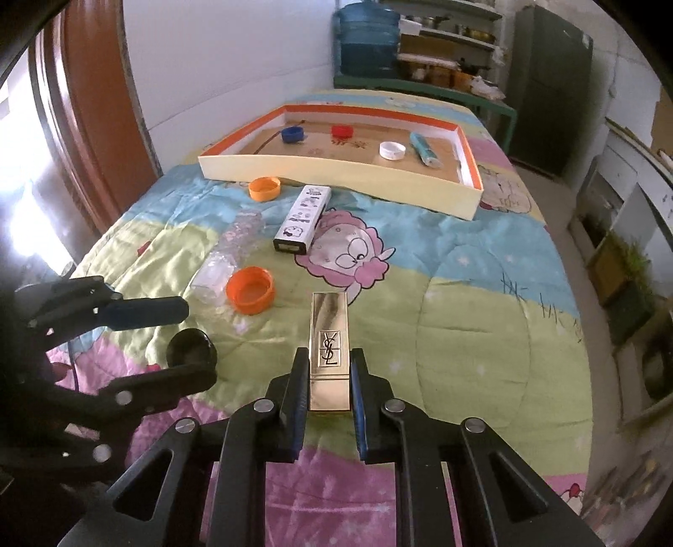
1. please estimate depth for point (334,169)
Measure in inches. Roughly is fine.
approximately 8 in
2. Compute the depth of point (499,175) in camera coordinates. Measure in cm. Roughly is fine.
approximately 27 cm
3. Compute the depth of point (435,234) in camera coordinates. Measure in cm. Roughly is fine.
approximately 19 cm
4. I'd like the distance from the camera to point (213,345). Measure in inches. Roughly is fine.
approximately 5 in
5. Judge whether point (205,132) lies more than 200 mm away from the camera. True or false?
true
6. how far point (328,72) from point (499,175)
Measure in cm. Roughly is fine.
approximately 90 cm
